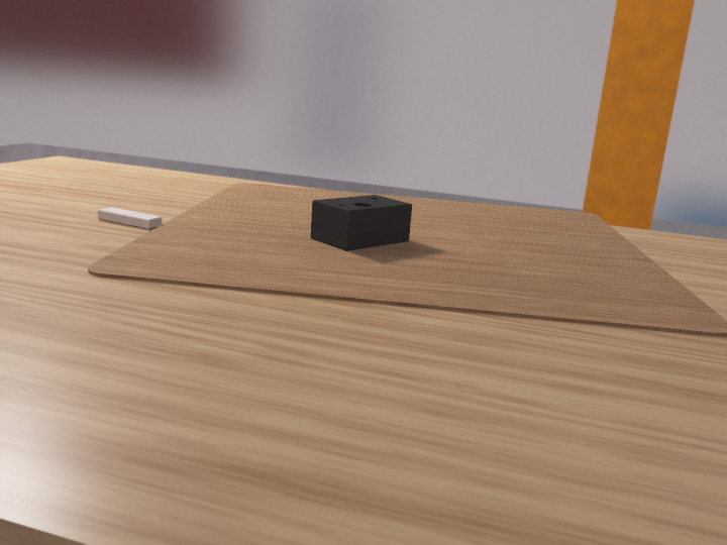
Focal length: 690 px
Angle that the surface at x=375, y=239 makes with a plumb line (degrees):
0°
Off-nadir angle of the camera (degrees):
74°
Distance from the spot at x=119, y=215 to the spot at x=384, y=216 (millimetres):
234 mm
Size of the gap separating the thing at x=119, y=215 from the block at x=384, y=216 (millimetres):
134 mm
